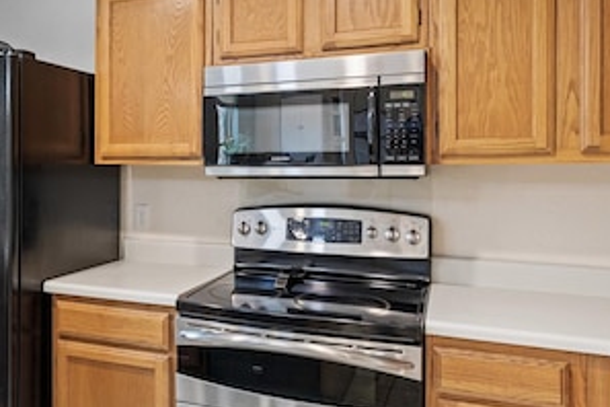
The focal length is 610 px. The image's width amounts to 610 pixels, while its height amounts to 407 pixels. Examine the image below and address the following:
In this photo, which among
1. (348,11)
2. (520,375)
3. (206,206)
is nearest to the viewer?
(520,375)

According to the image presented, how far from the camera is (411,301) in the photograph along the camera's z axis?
226cm

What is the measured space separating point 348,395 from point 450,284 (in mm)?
742

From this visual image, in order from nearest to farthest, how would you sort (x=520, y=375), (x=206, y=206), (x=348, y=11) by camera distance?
1. (x=520, y=375)
2. (x=348, y=11)
3. (x=206, y=206)

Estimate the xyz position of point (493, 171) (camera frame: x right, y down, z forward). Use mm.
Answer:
(674, -129, 2492)

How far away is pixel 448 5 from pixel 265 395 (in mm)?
1426

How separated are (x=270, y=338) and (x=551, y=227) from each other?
114 centimetres

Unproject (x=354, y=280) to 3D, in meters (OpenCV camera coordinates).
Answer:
(0.17, 0.29, 2.52)

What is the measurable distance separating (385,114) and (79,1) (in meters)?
1.68

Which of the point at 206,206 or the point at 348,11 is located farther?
the point at 206,206

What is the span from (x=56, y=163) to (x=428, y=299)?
1.47 metres

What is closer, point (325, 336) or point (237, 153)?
point (325, 336)

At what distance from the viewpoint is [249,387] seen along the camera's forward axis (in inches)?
80.2

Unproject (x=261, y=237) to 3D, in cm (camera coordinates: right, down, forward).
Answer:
(-19, 14, 260)

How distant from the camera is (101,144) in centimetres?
252

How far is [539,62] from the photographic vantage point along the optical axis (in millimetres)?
2138

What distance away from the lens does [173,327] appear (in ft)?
7.03

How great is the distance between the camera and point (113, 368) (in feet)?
7.24

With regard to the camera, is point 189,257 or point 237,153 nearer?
point 237,153

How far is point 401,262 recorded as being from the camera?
98.1 inches

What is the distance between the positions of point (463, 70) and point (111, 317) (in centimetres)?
150

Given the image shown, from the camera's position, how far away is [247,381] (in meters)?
2.04

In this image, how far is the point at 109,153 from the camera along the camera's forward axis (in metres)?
2.52
